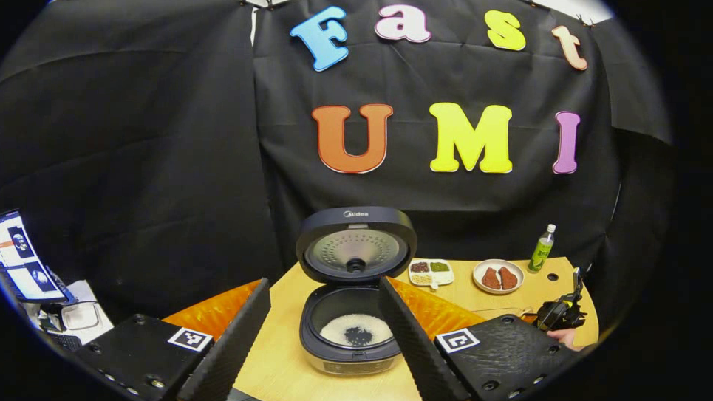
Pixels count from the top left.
[request] Given the spot at pixel (x=328, y=122) and the spot at pixel (x=391, y=258), return the one closer to the camera. Answer in a sentence.
[reply] For the spot at pixel (x=328, y=122) versus the spot at pixel (x=391, y=258), closer to the camera is the spot at pixel (x=391, y=258).
[request] Estimate the distance between the camera and the spot at pixel (x=514, y=120). Answer in a sentence.
[reply] As far as I can tell, the spot at pixel (x=514, y=120) is 70.9 cm from the camera.
[request] Please report the distance between the lens and the spot at pixel (x=487, y=297). Answer in a sentence.
[reply] Relative to the camera, the spot at pixel (x=487, y=297) sits at a depth of 56.7 cm.
[request] How far from the camera would you say the spot at pixel (x=236, y=305) is? Answer in a sentence.
[reply] In camera coordinates, the spot at pixel (x=236, y=305) has a depth of 10.4 cm.
[request] Am I right that the spot at pixel (x=393, y=193) is closer to the camera than the spot at pixel (x=245, y=310), or not?
[reply] no
[request] how far away is the spot at pixel (x=245, y=310) from the spot at pixel (x=393, y=193)
Answer in a sentence.
[reply] The spot at pixel (x=245, y=310) lies at a distance from the spot at pixel (x=393, y=193) of about 83.2 cm.
